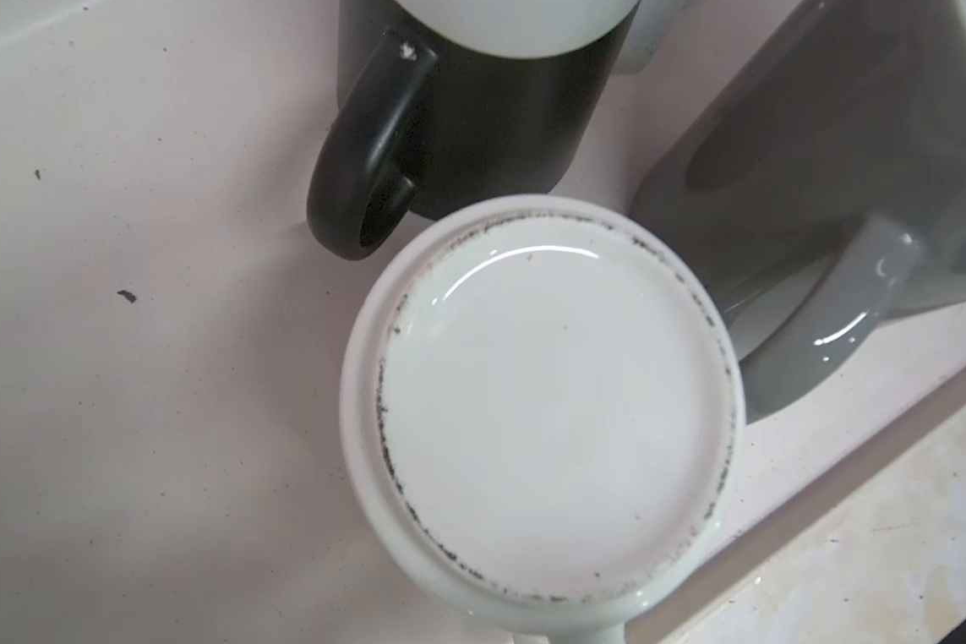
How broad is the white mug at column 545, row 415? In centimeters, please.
7.4 centimeters.

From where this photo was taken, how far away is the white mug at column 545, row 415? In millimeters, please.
106 millimeters.

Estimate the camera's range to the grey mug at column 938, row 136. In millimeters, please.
97 millimeters.

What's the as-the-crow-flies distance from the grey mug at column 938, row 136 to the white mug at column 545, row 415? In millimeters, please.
80 millimeters.

